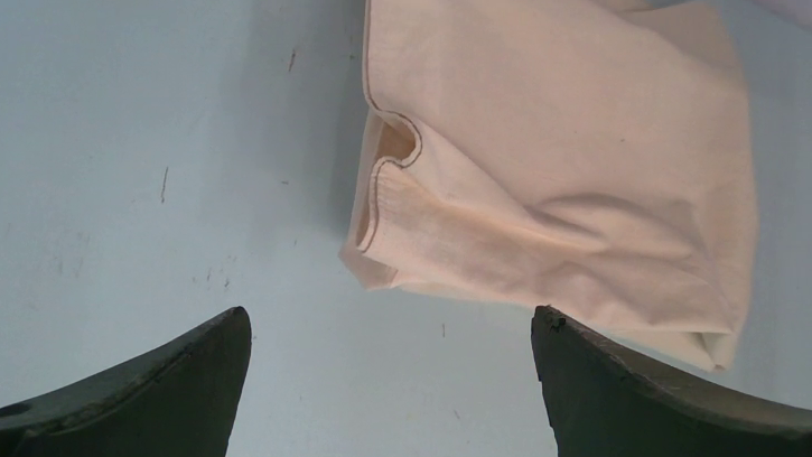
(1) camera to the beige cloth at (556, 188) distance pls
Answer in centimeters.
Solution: 42.4 cm
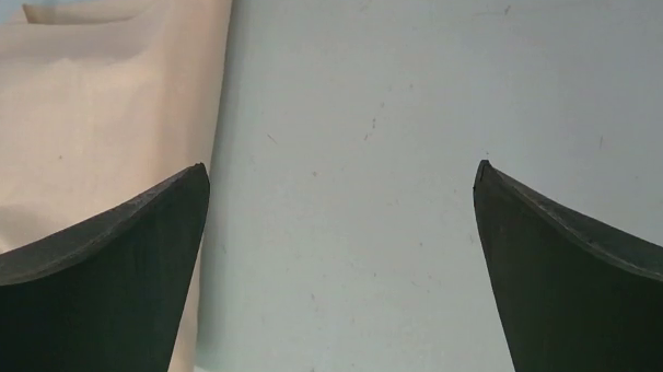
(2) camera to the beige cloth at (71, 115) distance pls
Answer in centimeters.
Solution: 48.0 cm
